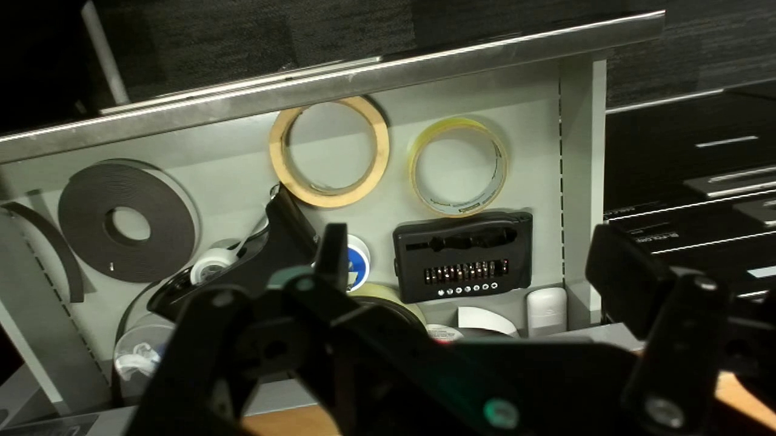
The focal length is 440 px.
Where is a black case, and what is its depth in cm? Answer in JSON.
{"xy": [464, 257], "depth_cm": 42.5}
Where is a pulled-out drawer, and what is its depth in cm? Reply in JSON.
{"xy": [454, 71], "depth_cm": 30.9}
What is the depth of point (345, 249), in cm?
14.4
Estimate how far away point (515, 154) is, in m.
0.405
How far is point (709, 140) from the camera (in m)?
0.764
